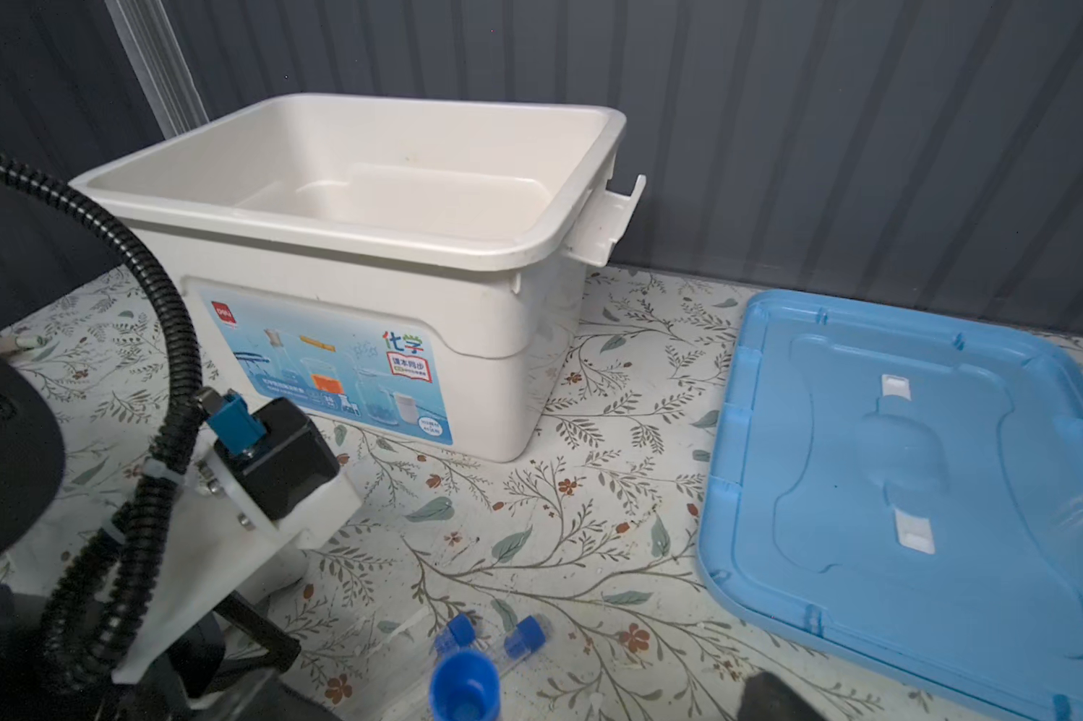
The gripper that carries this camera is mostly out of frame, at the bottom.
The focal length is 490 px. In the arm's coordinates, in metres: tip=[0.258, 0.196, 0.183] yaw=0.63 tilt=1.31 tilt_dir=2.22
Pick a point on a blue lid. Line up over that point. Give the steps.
Blue lid: pixel (932, 488)
Spot straight below the gripper: (508, 718)
Offset right in the picture ≈ 0.276 m
Offset up in the picture ≈ 0.173 m
Picture right, in the arm's axes = (cos(yaw), sin(yaw)) = (cos(0.63), sin(0.63)) = (0.808, 0.589)
Picture up, in the arm's axes = (-sin(yaw), cos(yaw)) = (-0.589, 0.808)
Move = offset right × picture right + offset up × picture up = 0.276 × (0.808, 0.589) + 0.173 × (-0.589, 0.808) = (0.121, 0.302) m
Target = tip + move = (0.258, 0.196) + (0.121, 0.302) = (0.379, 0.498) m
Length of the move = √(0.121² + 0.302²) = 0.325 m
Lined up before the move (within 0.02 m)? 0.325 ≥ 0.02, so no
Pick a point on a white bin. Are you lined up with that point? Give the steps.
White bin: pixel (497, 338)
Spot straight below the gripper: (508, 718)
Offset right in the picture ≈ -0.007 m
Offset up in the picture ≈ 0.194 m
Picture right, in the arm's axes = (cos(yaw), sin(yaw)) = (cos(0.63), sin(0.63)) = (0.808, 0.589)
Picture up, in the arm's axes = (-sin(yaw), cos(yaw)) = (-0.589, 0.808)
Move = offset right × picture right + offset up × picture up = -0.007 × (0.808, 0.589) + 0.194 × (-0.589, 0.808) = (-0.120, 0.153) m
Target = tip + move = (0.258, 0.196) + (-0.120, 0.153) = (0.138, 0.349) m
Length of the move = √((-0.120)² + 0.153²) = 0.194 m
Lined up (within 0.02 m)? 0.194 ≥ 0.02, so no
